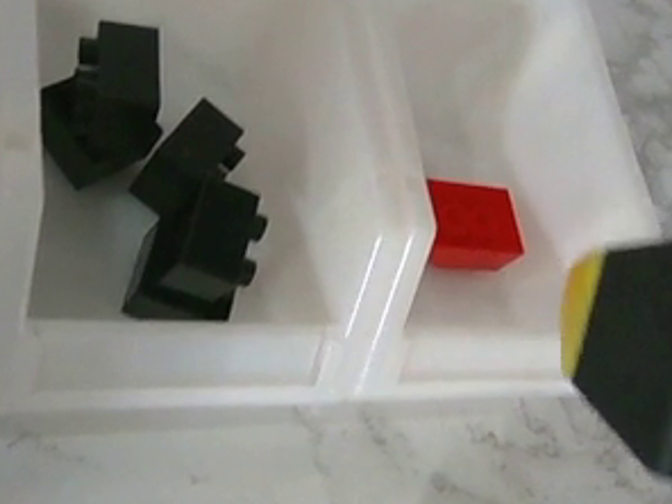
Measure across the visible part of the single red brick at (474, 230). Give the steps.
Real size ≈ 3.6 cm
Edges: (474, 185), (474, 271)
Size in the image = 271 - 185 = 86 px
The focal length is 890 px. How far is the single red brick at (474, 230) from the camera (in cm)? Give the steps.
Distance from the camera = focal length × real size / size in the image = 890 × 3.6 / 86 = 37.3 cm
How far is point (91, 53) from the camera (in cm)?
27.9
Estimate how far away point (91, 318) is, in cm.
29.6
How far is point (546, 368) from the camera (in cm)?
33.9
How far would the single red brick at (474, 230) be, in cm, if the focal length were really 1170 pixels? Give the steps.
Distance from the camera = focal length × real size / size in the image = 1170 × 3.6 / 86 = 49.0 cm
